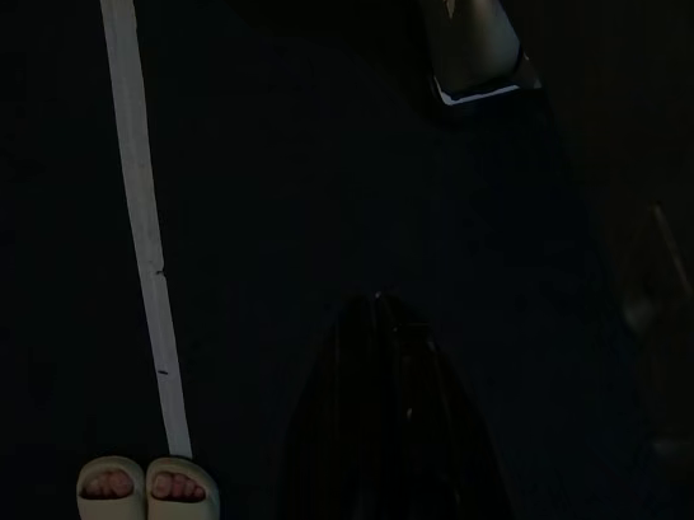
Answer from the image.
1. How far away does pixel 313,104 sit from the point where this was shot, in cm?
Its depth is about 53.7 cm.
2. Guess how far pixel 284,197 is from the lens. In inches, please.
The depth is 22.9 in.
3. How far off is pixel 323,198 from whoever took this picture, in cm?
Close to 58.4 cm.
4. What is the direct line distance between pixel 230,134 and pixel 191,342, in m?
0.280 m or so.
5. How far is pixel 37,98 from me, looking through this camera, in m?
Looks like 0.528 m.
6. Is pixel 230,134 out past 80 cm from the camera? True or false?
false
